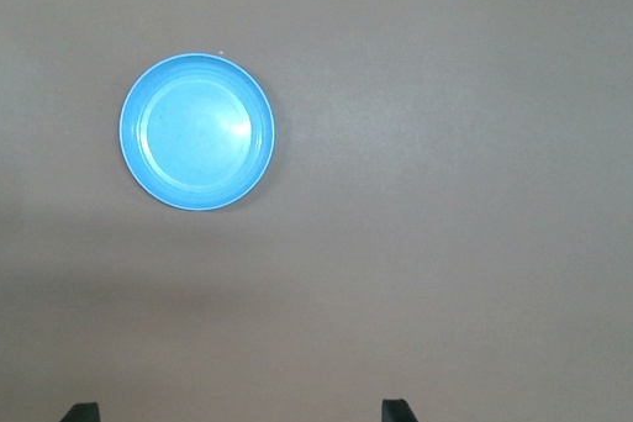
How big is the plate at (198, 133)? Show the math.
Physical span ≈ 19.8 cm
Edges: (196, 53), (196, 210)
Span in pixels = 210 − 53 = 157 px
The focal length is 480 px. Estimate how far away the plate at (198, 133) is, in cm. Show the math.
Depth = focal length × physical span / span in pixels = 480 × 19.8 / 157 = 60.5 cm
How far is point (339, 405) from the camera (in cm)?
69.3
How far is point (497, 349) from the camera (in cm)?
68.4
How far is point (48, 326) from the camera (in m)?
0.667
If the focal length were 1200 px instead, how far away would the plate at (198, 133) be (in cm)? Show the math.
Depth = focal length × physical span / span in pixels = 1200 × 19.8 / 157 = 151.3 cm
